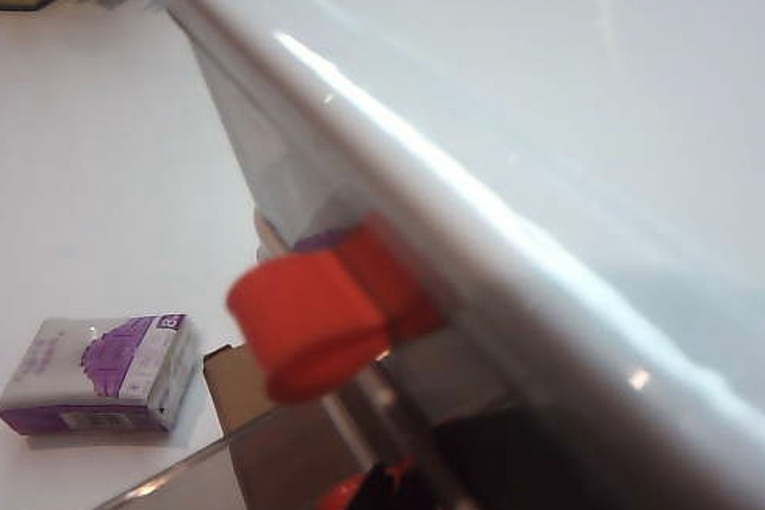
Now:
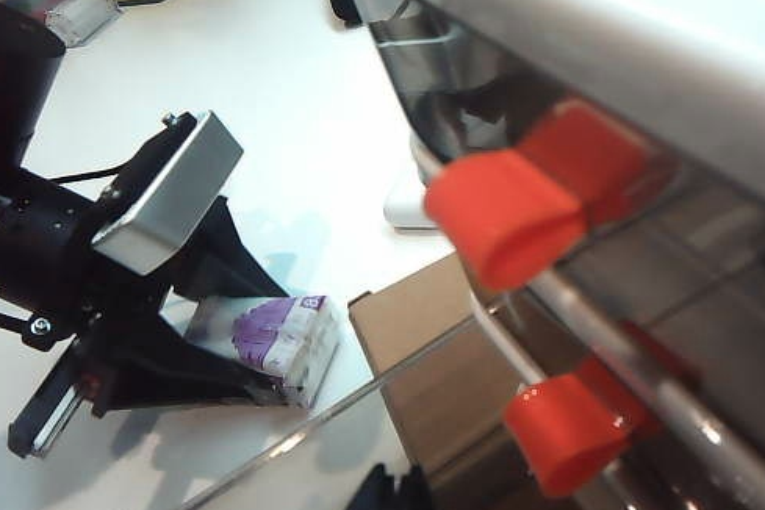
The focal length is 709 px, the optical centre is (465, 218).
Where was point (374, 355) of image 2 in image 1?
[225, 410]
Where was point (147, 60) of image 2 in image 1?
[12, 70]
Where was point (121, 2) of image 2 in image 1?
out of view
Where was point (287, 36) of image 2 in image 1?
[171, 61]
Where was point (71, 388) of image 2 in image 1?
out of view
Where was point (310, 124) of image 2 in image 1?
[186, 155]
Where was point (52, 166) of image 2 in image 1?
out of view
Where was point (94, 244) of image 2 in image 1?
out of view
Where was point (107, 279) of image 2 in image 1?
out of view
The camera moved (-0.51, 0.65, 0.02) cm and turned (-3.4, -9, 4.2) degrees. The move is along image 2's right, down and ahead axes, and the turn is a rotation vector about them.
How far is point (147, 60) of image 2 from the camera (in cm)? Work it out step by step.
Same point in image 1: (12, 70)
Lens distortion: small
With the camera's turn undone = (12, 70) rotated by (3.4, 9, -4.2) degrees = (141, 67)
Parallax in y = 67 − 60 = 7 px, too small to triangulate
Depth ≈ 72.5 cm
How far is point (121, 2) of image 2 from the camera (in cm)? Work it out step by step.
Same point in image 1: out of view, so can't triangulate
Depth ≈ 86.4 cm
